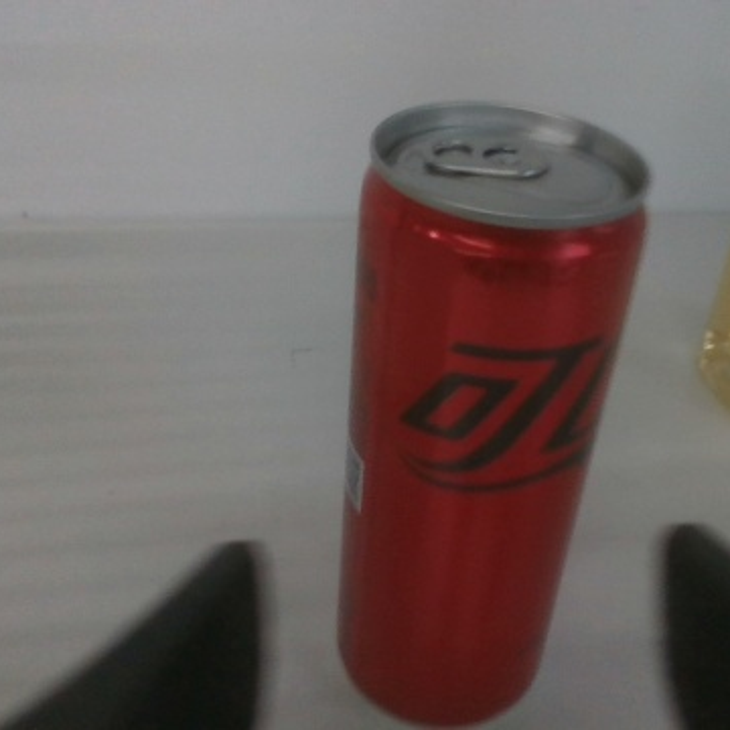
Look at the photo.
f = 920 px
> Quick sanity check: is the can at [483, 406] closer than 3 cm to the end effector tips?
No
